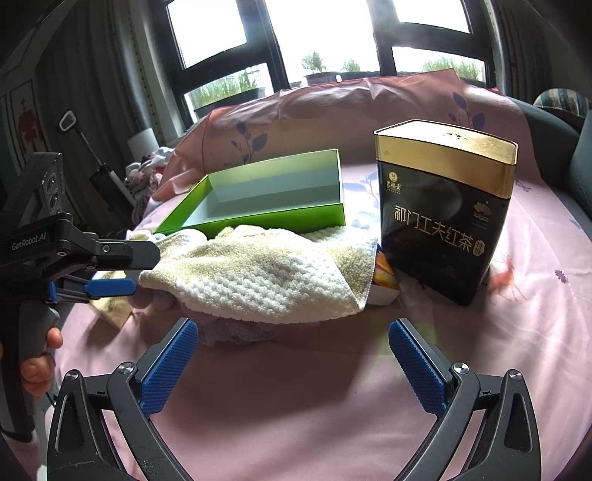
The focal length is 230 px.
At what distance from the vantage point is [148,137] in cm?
91.8

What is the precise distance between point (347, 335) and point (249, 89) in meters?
1.389

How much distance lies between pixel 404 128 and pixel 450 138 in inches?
1.97

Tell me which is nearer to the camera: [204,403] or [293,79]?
[204,403]

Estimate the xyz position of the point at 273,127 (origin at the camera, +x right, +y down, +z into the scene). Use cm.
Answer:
(-5.3, -33.1, 53.1)

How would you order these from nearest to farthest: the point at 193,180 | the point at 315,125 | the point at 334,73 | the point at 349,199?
the point at 349,199 < the point at 315,125 < the point at 193,180 < the point at 334,73

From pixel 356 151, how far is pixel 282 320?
48.5 cm

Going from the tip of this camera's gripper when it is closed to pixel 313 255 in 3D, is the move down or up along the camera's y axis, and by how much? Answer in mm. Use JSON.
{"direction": "up", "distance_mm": 35}

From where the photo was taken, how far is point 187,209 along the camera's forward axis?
37.0 centimetres

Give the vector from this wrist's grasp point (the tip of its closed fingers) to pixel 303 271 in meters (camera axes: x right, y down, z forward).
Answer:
(0.006, -0.025, 0.025)

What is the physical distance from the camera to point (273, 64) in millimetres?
900

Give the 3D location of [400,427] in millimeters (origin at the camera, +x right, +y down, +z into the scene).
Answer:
(76, 124, 113)

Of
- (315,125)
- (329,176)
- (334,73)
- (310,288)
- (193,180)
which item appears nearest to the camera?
(310,288)

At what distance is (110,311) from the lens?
23.3cm

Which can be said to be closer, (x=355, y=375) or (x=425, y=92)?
(x=355, y=375)

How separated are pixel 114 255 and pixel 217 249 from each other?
0.087 meters

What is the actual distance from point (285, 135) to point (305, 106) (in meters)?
0.096

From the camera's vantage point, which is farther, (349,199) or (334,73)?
(334,73)

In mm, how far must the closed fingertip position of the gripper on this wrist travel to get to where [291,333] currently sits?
83

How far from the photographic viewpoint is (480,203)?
0.118 meters

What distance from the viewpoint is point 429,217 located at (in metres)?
0.165

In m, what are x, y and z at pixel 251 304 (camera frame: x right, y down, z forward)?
(-0.028, 0.033, 0.146)

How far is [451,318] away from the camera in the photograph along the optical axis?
0.169 metres

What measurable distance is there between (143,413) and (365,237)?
0.217 metres

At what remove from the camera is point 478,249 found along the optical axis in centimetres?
13.6

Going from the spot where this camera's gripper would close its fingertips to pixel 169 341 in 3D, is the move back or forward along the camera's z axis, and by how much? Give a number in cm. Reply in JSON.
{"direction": "back", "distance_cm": 4.5}

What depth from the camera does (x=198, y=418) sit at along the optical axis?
146 millimetres
